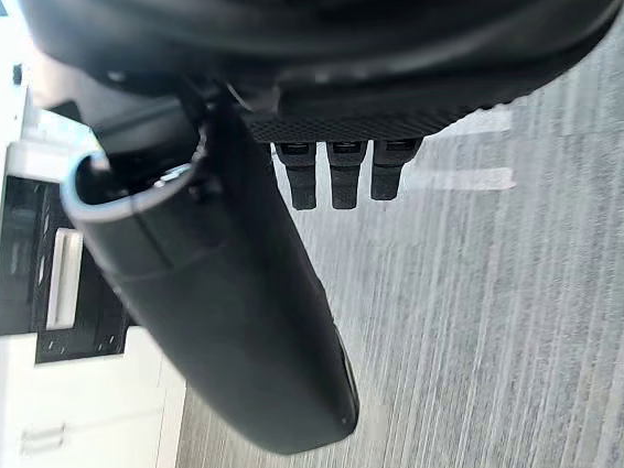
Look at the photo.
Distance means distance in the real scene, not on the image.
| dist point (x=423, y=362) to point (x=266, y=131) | 27.7in |
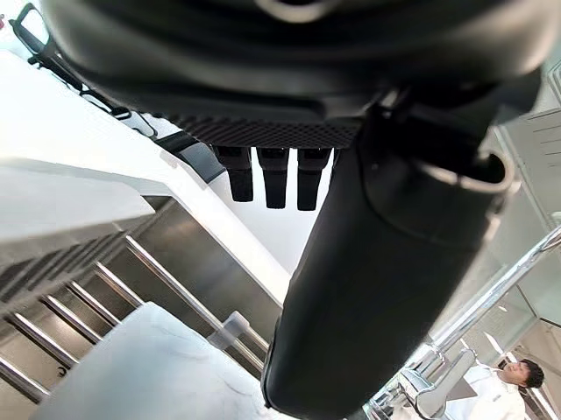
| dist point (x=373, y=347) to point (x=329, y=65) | 2.4in |
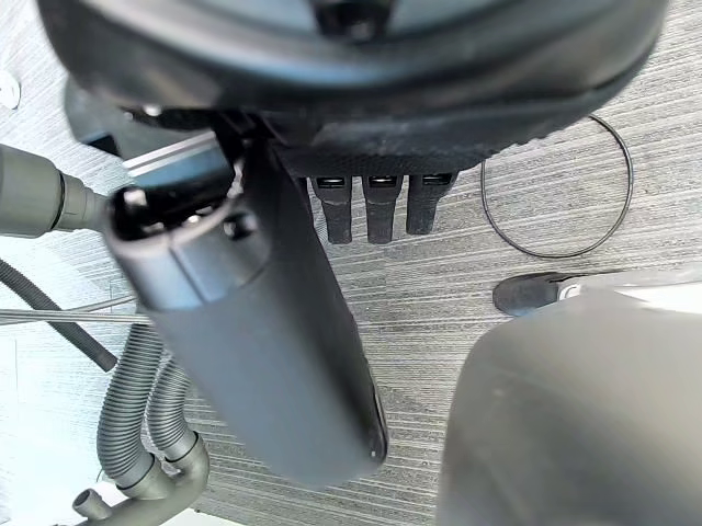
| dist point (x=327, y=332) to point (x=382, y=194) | 3.6in |
